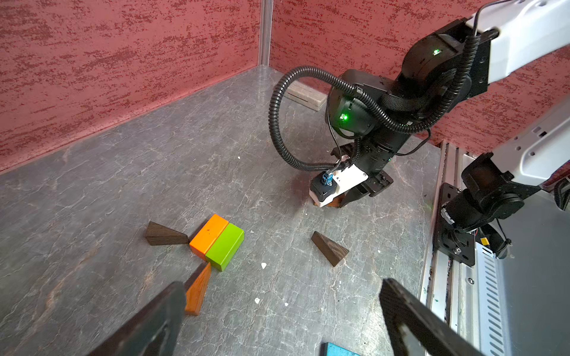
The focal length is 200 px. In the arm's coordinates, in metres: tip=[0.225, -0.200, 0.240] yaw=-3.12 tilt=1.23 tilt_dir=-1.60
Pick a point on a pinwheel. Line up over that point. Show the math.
Pinwheel: at (215, 240)
Going straight down, the gripper lands at: (260, 345)
Error right in the image: about -0.079 m
Error up in the image: about 0.119 m
Image right, in the arm's axes = (cos(yaw), sin(yaw)) = (cos(-3.12), sin(-3.12)) = (-1.000, -0.022)
Image up, in the arm's axes = (-sin(yaw), cos(yaw)) = (0.022, -1.000)
Move = error right * image right + error up * image up = -0.079 * (-1.000, -0.022) + 0.119 * (0.022, -1.000) = (0.082, -0.117) m
Goal = tip + move = (0.225, -0.200) + (0.082, -0.117) = (0.307, -0.317) m
Length of the move = sqrt(0.082^2 + (-0.117)^2) = 0.143 m
Already lined up (within 0.02 m)? 0.143 >= 0.02, so no
